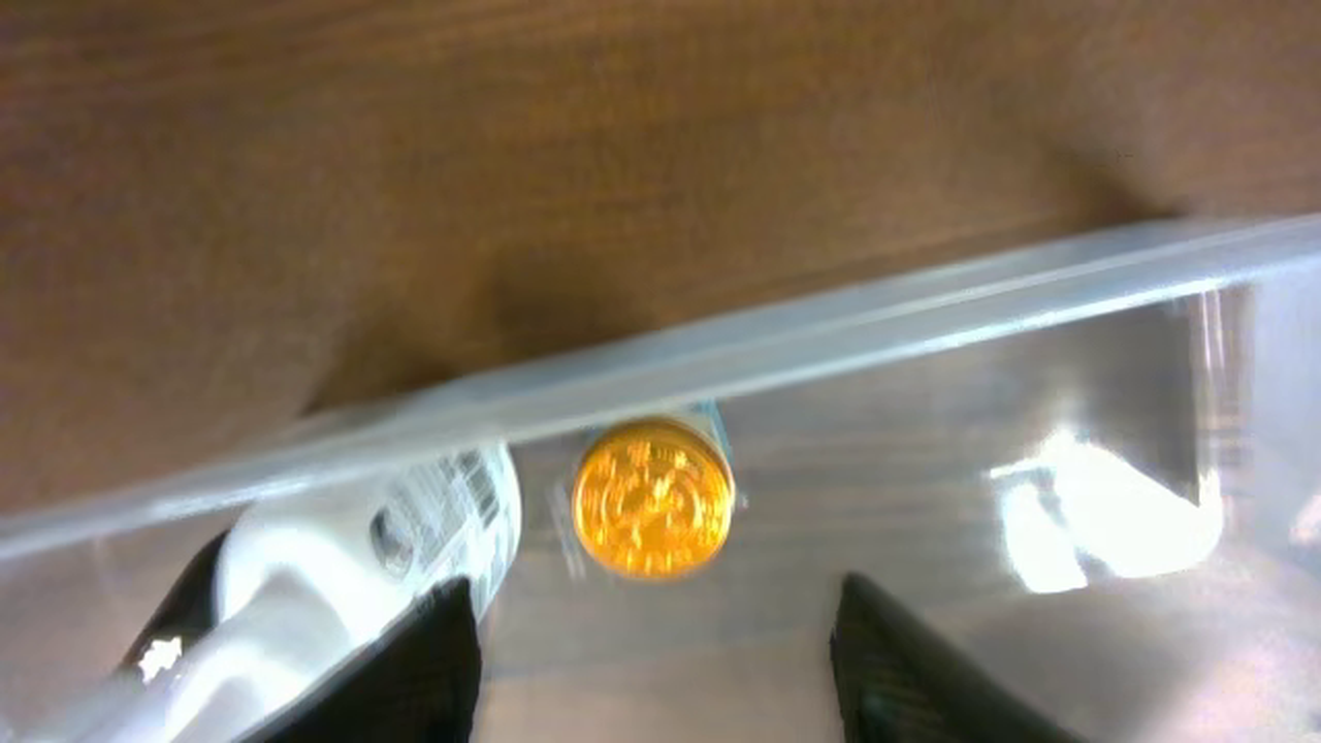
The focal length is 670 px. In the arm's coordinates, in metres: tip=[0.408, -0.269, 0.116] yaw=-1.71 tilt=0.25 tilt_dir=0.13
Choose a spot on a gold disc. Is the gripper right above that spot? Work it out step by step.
Gold disc: pixel (653, 483)
Where the gripper would land: (678, 451)
Offset right in the picture ~ -0.006 m
Offset up in the picture ~ -0.008 m
Picture right, in the arm's axes = (cos(yaw), sin(yaw)) = (cos(-1.71), sin(-1.71)) = (-0.139, -0.990)
Picture up, in the arm's axes = (-sin(yaw), cos(yaw)) = (0.990, -0.139)
Move = offset right * picture right + offset up * picture up = -0.006 * (-0.139, -0.990) + (-0.008) * (0.990, -0.139) = (-0.007, 0.007) m
Target = tip + move = (0.408, -0.269) + (-0.007, 0.007) = (0.401, -0.262) m
Distance to move = sqrt((-0.007)**2 + 0.007**2) = 0.010 m
Lined up (within 0.02 m)? 0.010 < 0.02, so yes
